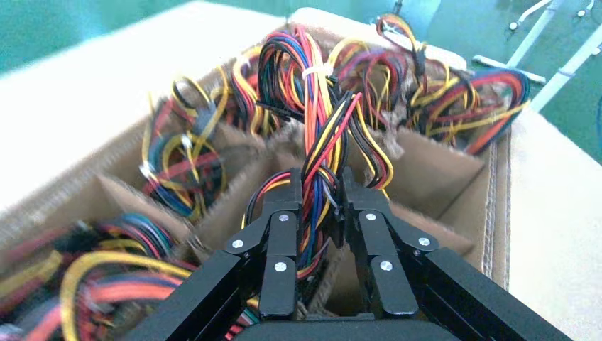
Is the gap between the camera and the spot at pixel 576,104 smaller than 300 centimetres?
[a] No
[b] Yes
b
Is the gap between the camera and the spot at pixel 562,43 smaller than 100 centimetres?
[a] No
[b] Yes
a
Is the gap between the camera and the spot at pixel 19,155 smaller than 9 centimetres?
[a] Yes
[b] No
b
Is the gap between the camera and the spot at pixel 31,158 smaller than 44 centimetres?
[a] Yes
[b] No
a
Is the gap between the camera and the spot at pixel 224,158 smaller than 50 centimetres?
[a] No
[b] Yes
b
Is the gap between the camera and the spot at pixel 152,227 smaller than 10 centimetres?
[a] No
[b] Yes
a
